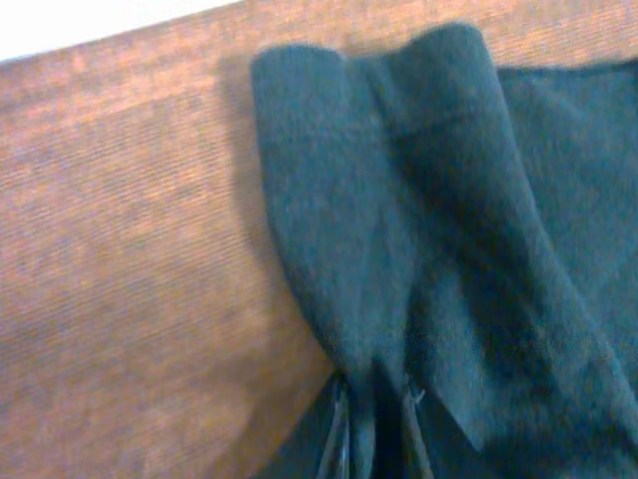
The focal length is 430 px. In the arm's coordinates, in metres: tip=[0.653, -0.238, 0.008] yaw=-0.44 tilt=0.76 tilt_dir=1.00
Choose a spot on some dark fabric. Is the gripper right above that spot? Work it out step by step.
Dark fabric: pixel (536, 218)
Going straight down, the gripper lands at: (371, 391)
Offset right in the picture ≈ 0.043 m
Offset up in the picture ≈ 0.045 m
Picture right, in the arm's axes = (cos(yaw), sin(yaw)) = (cos(-0.44), sin(-0.44)) = (0.905, -0.426)
Picture up, in the arm's axes = (-sin(yaw), cos(yaw)) = (0.426, 0.905)
Move = offset right · picture right + offset up · picture up = 0.043 · (0.905, -0.426) + 0.045 · (0.426, 0.905) = (0.058, 0.022) m
Target = tip + move = (0.653, -0.238) + (0.058, 0.022) = (0.711, -0.216) m
Length of the move = √(0.058² + 0.022²) = 0.062 m
Lined up (within 0.02 m)? 0.062 ≥ 0.02, so no
